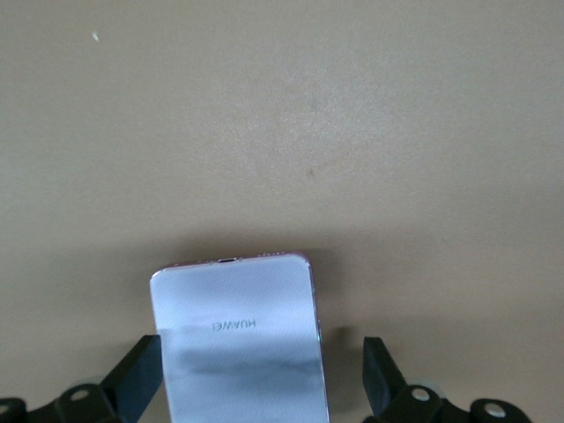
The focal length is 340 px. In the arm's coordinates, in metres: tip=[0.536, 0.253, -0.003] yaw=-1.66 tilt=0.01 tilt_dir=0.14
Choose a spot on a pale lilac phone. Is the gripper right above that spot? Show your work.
Pale lilac phone: pixel (241, 339)
Where the gripper would land: (263, 344)
Gap right in the picture ≈ -0.010 m
Gap up in the picture ≈ 0.006 m
Picture right, in the arm's axes = (cos(yaw), sin(yaw)) = (cos(-1.66), sin(-1.66)) = (-0.089, -0.996)
Picture up, in the arm's axes = (-sin(yaw), cos(yaw)) = (0.996, -0.089)
Move = gap right × picture right + gap up × picture up = -0.010 × (-0.089, -0.996) + 0.006 × (0.996, -0.089) = (0.007, 0.009) m
Target = tip + move = (0.536, 0.253) + (0.007, 0.009) = (0.543, 0.262) m
Distance to move = √(0.007² + 0.009²) = 0.011 m
Lined up (within 0.02 m)? 0.011 < 0.02, so yes
